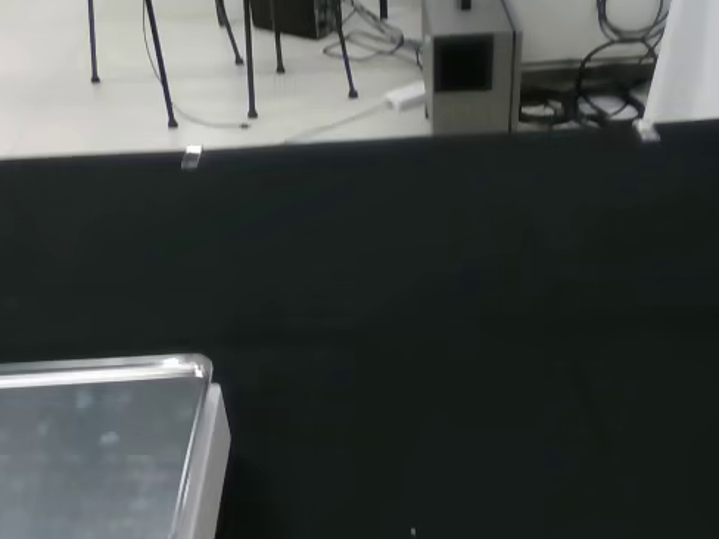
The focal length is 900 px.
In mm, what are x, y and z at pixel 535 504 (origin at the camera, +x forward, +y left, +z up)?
(572, -110, -148)

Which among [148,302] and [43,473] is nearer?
[43,473]

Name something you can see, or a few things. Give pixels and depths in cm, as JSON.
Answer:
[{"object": "scale", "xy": [53, 479], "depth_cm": 51.2}]

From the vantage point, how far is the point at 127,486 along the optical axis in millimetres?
505

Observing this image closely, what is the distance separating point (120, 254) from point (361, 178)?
0.253m

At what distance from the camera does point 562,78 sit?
8.629 ft

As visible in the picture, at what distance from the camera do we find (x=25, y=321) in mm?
750

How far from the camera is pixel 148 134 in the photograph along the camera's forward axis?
257.1cm

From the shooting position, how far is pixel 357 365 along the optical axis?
685 mm

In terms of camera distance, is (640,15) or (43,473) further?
(640,15)

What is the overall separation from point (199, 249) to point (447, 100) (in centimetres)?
154.2

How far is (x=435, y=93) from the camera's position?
2.252 metres

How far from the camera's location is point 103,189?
0.924 m

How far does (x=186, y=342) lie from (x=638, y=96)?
222.8 cm

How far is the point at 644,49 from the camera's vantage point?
2595 millimetres

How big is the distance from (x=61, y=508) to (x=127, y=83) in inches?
99.97

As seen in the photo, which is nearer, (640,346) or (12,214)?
(640,346)

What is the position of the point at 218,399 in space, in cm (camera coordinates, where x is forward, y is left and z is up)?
(58.8, 9.1, -8.5)
